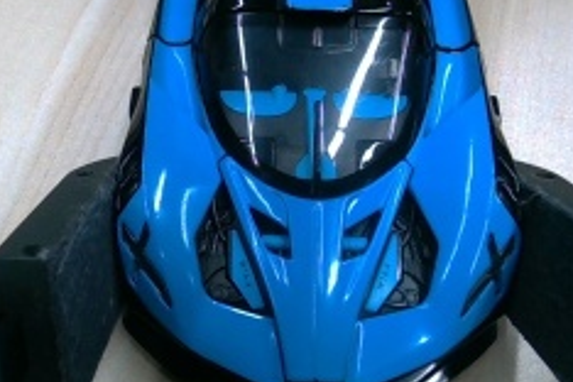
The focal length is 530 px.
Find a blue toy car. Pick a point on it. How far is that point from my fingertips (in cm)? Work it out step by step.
Where the fingertips would meet: pixel (305, 192), depth ≈ 11.4 cm
Blue toy car: pixel (319, 231), depth ≈ 7.6 cm
Forward = object depth − fingertip depth = 7.6 − 11.4 = -3.8 cm
Right of the fingertips ≈ -0.1 cm
Down from the fingertips ≈ 0.3 cm
Distance = √(forward² + right² + down²) = √((-3.8)² + (-0.1)² + 0.3²) = 3.8 cm
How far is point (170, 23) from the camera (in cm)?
9.3
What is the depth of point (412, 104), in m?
0.085
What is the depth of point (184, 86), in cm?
8.7
